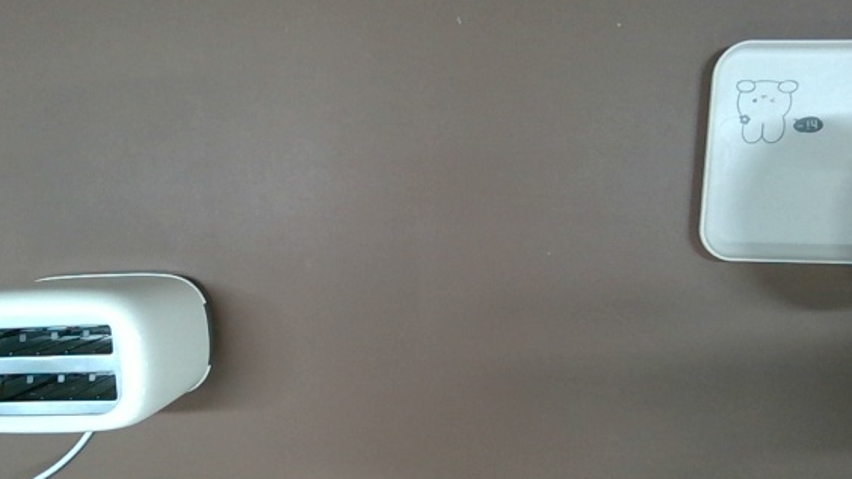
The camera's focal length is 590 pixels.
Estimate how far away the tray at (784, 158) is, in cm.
59.5
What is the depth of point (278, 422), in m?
0.671
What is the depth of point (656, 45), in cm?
59.4
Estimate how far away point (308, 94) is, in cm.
62.4
